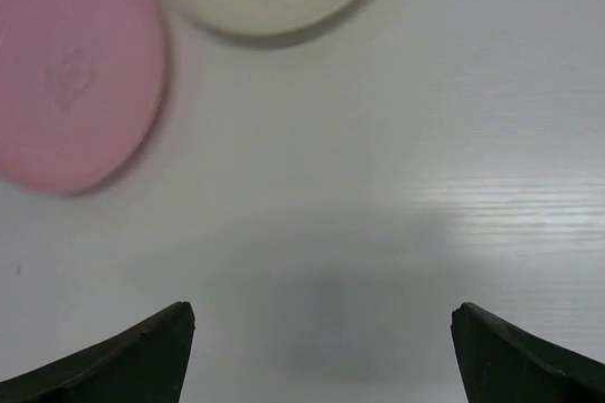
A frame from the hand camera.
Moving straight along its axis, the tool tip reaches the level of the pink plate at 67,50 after 27.4 centimeters.
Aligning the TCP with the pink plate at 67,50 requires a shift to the left.
